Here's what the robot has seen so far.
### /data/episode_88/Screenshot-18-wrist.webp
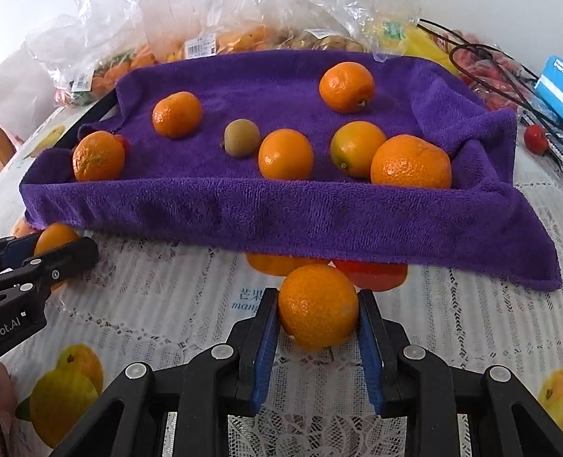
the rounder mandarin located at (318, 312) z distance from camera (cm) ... 9.7
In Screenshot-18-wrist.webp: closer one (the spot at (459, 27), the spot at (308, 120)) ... spot at (308, 120)
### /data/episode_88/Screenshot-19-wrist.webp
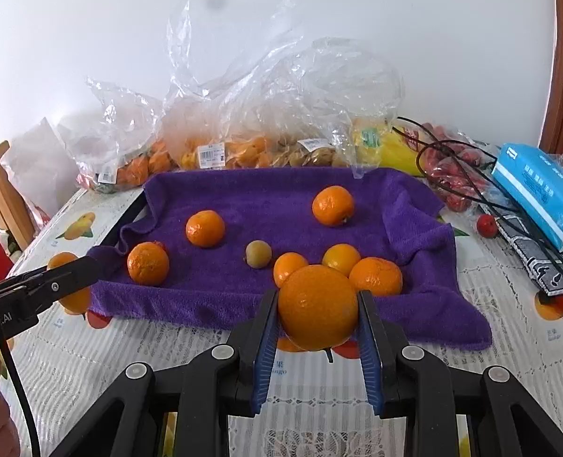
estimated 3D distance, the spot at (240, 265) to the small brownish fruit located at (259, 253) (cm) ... 2.7
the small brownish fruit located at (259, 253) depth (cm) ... 26.4
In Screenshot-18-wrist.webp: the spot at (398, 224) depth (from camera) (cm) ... 11.8
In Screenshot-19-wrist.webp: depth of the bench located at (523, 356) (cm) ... 15.5
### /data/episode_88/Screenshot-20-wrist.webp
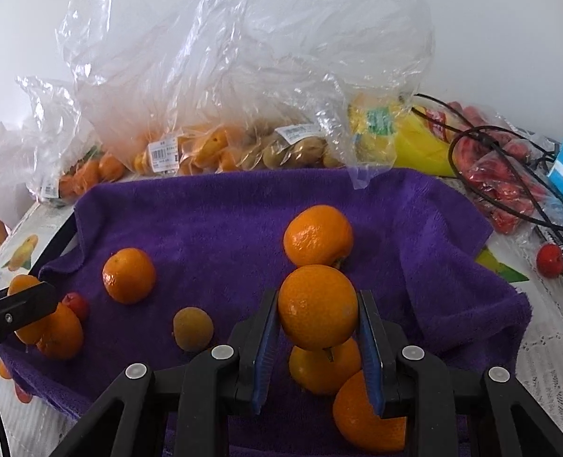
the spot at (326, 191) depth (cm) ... 22.7
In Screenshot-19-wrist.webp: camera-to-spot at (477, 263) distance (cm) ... 24.0
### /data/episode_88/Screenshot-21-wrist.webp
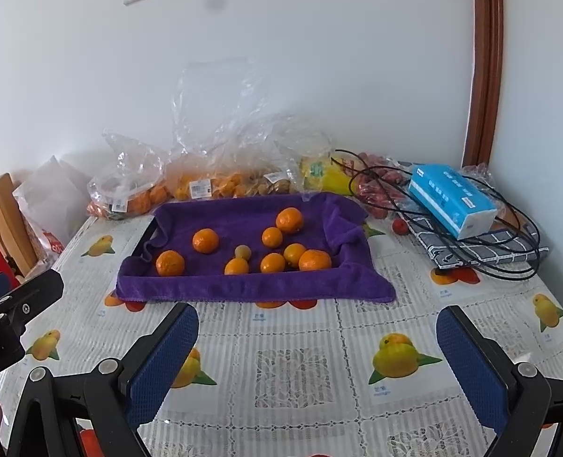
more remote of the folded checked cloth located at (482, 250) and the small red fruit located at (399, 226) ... small red fruit
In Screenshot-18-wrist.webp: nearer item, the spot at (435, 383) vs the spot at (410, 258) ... spot at (435, 383)
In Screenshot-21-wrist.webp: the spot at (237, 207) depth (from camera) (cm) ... 52.5
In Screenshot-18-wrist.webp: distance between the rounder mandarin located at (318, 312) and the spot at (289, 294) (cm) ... 1.3
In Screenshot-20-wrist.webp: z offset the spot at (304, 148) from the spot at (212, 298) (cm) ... 8.1
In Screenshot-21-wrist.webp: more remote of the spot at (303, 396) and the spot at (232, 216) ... spot at (232, 216)
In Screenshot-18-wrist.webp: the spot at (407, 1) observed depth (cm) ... 19.6
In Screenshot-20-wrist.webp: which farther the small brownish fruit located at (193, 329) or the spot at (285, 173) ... spot at (285, 173)
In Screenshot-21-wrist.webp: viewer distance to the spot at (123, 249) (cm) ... 48.0
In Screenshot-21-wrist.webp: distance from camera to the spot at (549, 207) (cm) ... 37.1
